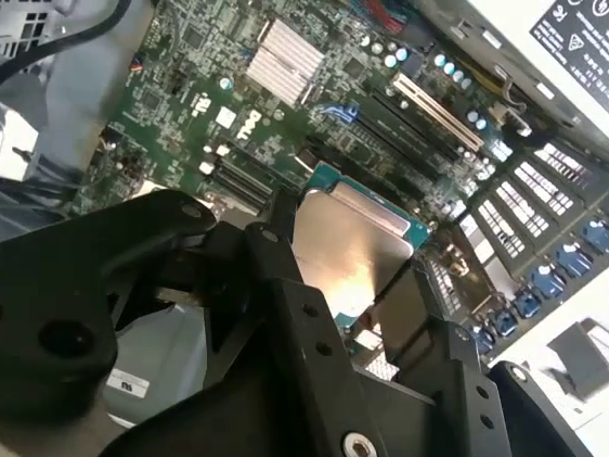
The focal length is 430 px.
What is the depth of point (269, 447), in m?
0.066
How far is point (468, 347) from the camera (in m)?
0.114
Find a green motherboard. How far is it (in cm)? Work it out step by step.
Pixel: (225, 122)
Opposite edges: (119, 104), (494, 114)
Size in the image = √((494 - 119)² + (114 - 104)²) = 375 px
True size ≈ 29.3 cm
Depth = focal length · true size / size in the image = 430 · 29.3 / 375 = 33.6 cm
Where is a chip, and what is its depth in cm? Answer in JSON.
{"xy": [355, 67], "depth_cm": 31.7}
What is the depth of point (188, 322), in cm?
41.9
